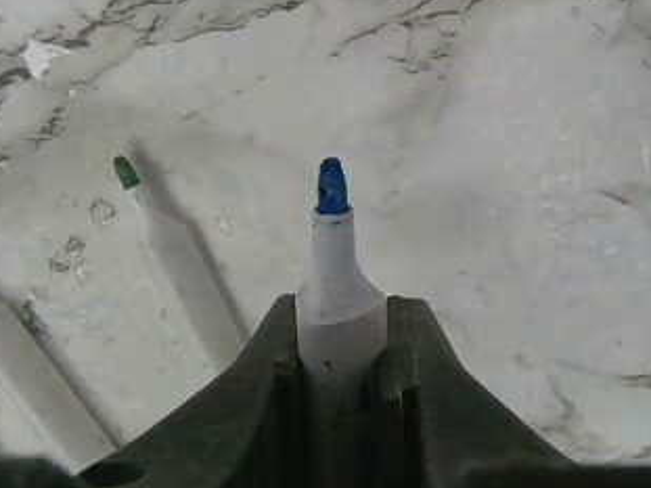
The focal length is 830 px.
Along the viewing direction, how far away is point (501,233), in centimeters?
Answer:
19.2 centimeters
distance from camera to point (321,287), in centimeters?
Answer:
11.1 centimeters
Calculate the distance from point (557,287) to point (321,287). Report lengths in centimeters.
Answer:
10.2 centimeters
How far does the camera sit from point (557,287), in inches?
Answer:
7.7 inches
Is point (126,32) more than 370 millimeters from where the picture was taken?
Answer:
no
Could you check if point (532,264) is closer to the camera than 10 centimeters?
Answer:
no
